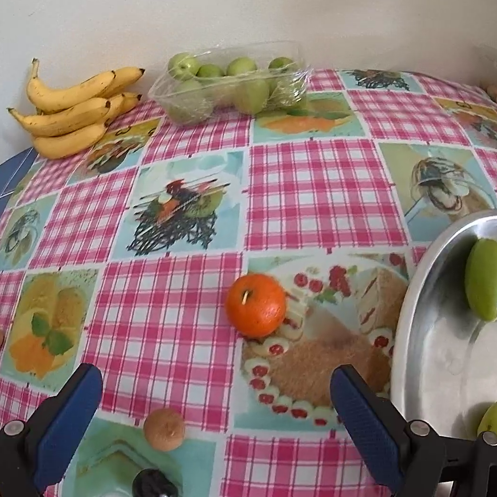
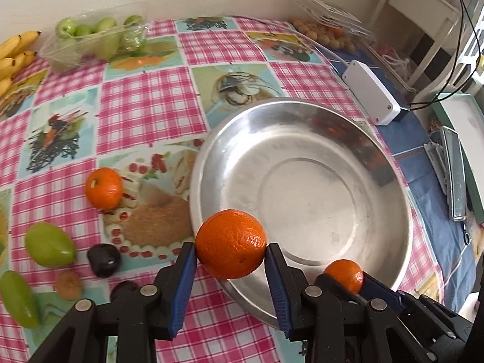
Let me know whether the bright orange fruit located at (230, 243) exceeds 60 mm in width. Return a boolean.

false

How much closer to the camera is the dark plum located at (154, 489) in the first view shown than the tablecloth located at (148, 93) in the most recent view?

114 mm

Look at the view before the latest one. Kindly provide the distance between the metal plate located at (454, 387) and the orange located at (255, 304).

approx. 135 mm

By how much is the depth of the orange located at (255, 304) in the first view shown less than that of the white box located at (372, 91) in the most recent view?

115 mm

